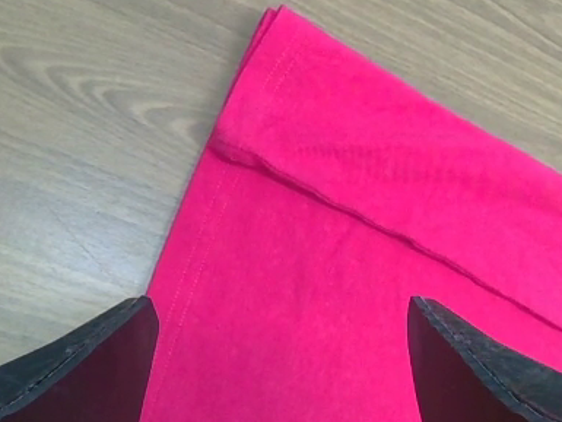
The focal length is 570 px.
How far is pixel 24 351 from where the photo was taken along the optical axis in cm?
26.5

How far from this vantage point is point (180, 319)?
28.5 centimetres

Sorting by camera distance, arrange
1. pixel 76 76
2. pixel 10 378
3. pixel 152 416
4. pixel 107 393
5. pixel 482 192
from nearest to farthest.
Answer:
pixel 10 378
pixel 107 393
pixel 152 416
pixel 76 76
pixel 482 192

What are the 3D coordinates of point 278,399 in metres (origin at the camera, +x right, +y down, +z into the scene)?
(-0.001, 0.098, 0.292)

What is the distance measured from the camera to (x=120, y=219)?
288 millimetres

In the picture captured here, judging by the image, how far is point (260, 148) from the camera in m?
0.30

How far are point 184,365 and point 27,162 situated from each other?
124mm

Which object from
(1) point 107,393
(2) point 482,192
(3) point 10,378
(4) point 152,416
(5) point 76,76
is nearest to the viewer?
(3) point 10,378

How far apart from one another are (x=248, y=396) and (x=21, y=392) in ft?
0.70

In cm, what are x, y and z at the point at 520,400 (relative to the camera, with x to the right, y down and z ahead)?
(3.4, 2.7, 7.8)

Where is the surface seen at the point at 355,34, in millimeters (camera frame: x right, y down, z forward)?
(44, -104, 342)

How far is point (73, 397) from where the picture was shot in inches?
3.86

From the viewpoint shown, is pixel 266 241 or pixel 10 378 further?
pixel 266 241

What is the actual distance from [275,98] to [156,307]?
125mm

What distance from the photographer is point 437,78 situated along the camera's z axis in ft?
1.16

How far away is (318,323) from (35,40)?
0.20 m

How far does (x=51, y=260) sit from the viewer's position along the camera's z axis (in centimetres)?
27.6

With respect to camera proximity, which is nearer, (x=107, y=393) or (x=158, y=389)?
(x=107, y=393)

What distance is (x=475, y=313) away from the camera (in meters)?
0.33

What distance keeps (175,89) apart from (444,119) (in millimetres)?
156

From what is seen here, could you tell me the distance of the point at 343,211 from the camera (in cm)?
31.8

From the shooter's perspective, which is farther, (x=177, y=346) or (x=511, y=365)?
(x=177, y=346)

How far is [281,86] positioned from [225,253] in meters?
0.09
